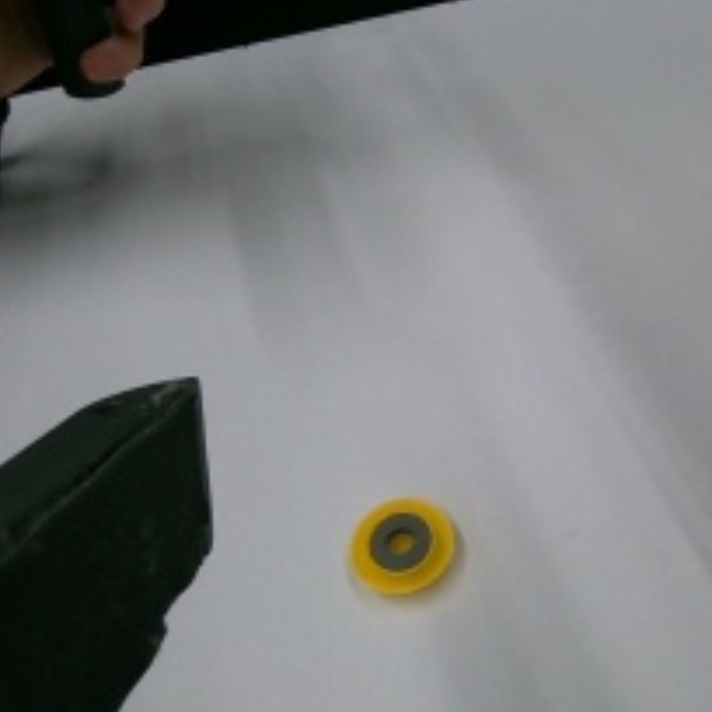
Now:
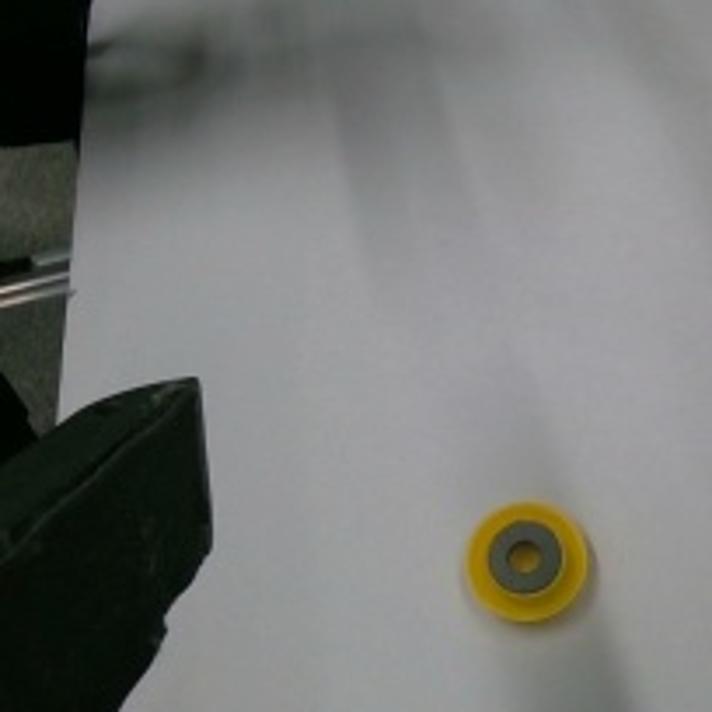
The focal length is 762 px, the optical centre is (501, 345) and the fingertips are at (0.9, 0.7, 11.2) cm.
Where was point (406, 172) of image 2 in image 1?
[295, 246]
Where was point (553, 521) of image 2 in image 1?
[424, 512]
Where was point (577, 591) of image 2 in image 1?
[446, 565]
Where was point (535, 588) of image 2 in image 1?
[410, 564]
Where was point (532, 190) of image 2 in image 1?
[404, 255]
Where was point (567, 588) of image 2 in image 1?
[436, 563]
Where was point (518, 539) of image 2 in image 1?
[394, 527]
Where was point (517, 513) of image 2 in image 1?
[394, 507]
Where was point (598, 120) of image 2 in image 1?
[460, 198]
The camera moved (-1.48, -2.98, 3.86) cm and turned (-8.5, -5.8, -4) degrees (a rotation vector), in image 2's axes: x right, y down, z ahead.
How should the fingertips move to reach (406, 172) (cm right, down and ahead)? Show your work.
Match in image 1: (295, 246)
Lens distortion: small
Corrected for the turn = (295, 246) rotated by (8.5, 5.8, 4) degrees = (382, 120)
Parallax in y = 120 − 172 = -52 px
Pixels from centre = 120 − 345 = -225 px
Depth = (focal length × move down − pixels from centre × move ahead) / parallax = (762 × (-2.98) − (-225) × 3.86) / (-52) = (-2270.76 − (-868.5)) / (-52) = -1402.26 / (-52) = 27.0 cm
Right of the camera = (x − centre x) × depth / focal length = (406 − 501) × 27.0 / 762 = -3.4 cm
Down from the camera = (y − centre y) × depth / focal length = (172 − 345) × 27.0 / 762 = -6.1 cm
Offset = (right, down, depth) − fingertips = (-3.4, -6.1, 27.0) − (0.9, 0.7, 11.2) = (-4.3, -6.8, 15.8) cm
If I closed now, would that point be between the fingertips? no
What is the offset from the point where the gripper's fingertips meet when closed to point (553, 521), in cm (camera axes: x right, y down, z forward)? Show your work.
Match in image 1: (424, 512)
Lens distortion: small
Corrected for the turn = (424, 512) rotated by (8.5, 5.8, 4) degrees = (495, 393)
Parallax in y = 393 − 521 = -128 px
Pixels from centre = 393 − 345 = 48 px
Depth = (focal length × move down − pixels from centre × move ahead) / parallax = (762 × (-2.98) − 48 × 3.86) / (-128) = (-2270.76 − 185.28) / (-128) = -2456.04 / (-128) = 19.2 cm
Right of the camera = (x − centre x) × depth / focal length = (553 − 501) × 19.2 / 762 = 1.3 cm
Down from the camera = (y − centre y) × depth / focal length = (521 − 345) × 19.2 / 762 = 4.4 cm
Offset = (right, down, depth) − fingertips = (1.3, 4.4, 19.2) − (0.9, 0.7, 11.2) = (0.4, 3.7, 8.0) cm
If I closed now, would that point be between the fingertips? no
